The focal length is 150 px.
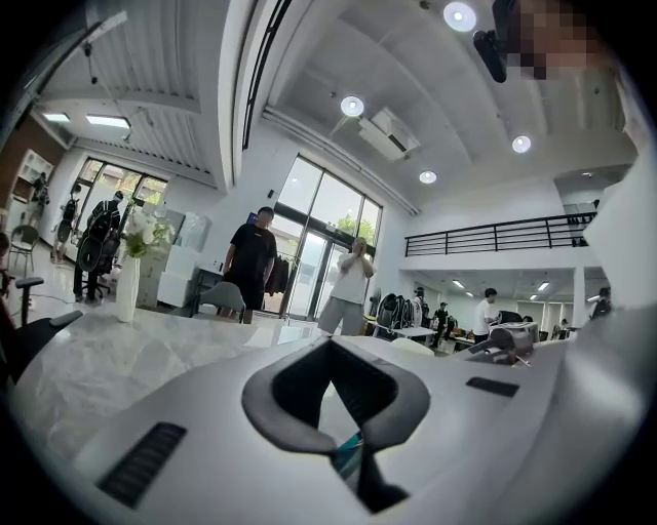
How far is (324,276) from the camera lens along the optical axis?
4235 mm

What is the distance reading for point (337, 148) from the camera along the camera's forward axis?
3.71 m

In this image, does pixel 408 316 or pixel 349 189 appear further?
pixel 349 189

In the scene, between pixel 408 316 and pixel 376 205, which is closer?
pixel 408 316

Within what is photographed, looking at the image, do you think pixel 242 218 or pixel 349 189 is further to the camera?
pixel 349 189

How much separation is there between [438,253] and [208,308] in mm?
6055

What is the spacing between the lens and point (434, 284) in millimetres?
5560

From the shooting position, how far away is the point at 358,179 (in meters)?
4.53

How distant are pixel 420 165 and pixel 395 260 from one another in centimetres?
342.7

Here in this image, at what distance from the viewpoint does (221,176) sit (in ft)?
7.46

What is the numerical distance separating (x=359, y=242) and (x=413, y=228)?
448.3 cm

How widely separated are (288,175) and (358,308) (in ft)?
12.47

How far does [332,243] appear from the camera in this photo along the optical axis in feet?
14.38

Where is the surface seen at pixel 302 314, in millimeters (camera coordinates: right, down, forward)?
(-632, 1346, 3887)

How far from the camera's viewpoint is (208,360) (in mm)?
346

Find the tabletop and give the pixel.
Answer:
[93, 359]

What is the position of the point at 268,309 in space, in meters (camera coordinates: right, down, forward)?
(-1.378, 1.109, 3.474)

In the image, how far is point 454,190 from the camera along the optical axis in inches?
165.79
